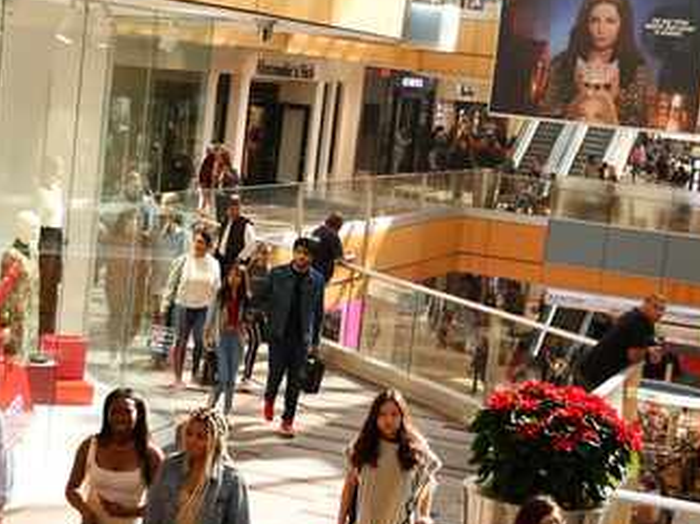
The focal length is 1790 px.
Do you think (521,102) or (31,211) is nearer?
(31,211)

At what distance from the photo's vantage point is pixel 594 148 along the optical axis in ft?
198

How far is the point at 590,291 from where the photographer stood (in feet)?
133

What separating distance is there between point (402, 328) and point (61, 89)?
7.98 m

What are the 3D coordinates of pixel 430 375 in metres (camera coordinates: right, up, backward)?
(0.91, -1.30, -20.56)

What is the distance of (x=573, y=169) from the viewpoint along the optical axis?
59.4 m

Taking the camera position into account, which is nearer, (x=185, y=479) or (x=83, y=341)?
(x=185, y=479)

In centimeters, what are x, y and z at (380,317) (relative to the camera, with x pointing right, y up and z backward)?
(36, -66, -2143)

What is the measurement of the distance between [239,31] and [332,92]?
1388 cm

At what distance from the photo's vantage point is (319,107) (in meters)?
48.2

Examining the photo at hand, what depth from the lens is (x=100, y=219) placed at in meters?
14.8

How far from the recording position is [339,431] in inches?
687

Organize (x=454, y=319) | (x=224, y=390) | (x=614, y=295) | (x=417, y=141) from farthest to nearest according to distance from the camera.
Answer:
(x=417, y=141) > (x=614, y=295) > (x=454, y=319) > (x=224, y=390)

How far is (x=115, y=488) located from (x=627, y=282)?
32.3m

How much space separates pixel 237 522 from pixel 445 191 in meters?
31.2

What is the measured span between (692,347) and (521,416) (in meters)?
45.5

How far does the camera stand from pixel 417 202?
3688cm

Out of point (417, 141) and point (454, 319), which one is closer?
point (454, 319)

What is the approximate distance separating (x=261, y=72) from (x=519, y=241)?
7.82 metres

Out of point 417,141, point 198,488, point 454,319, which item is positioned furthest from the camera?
point 417,141

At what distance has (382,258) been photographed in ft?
112

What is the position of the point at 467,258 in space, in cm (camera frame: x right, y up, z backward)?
(269, 7, -4186)

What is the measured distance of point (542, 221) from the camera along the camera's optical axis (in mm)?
41482
